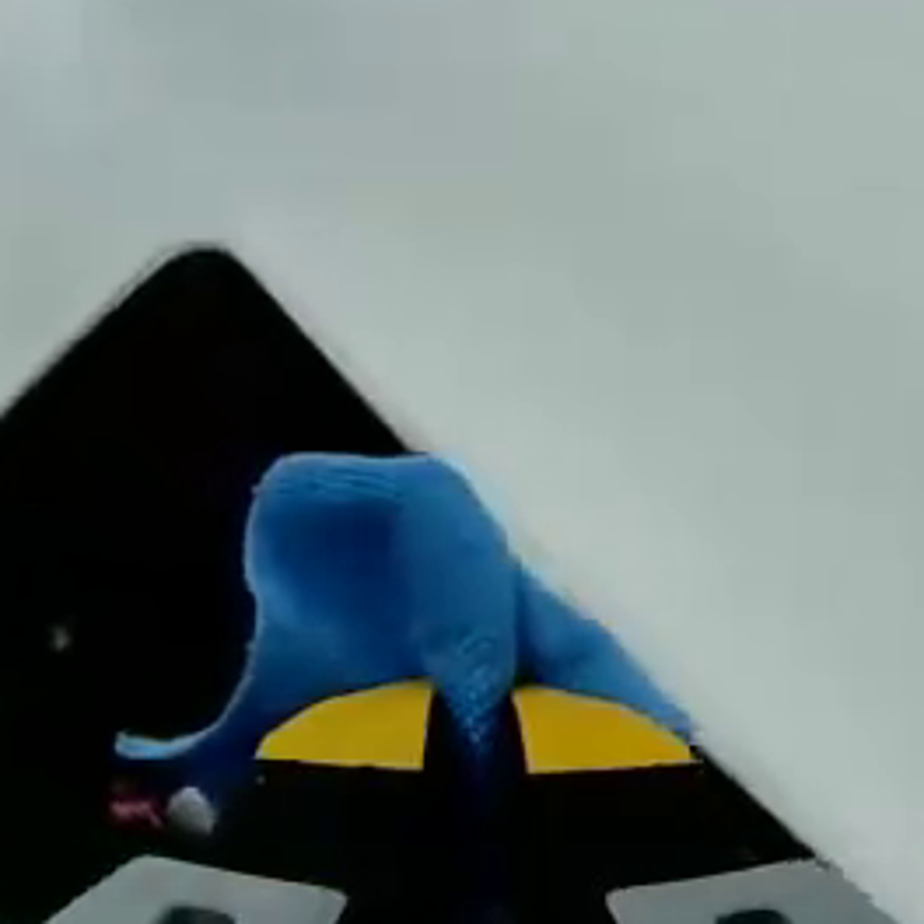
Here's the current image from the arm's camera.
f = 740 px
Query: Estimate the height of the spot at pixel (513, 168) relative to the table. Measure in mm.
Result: 0 mm
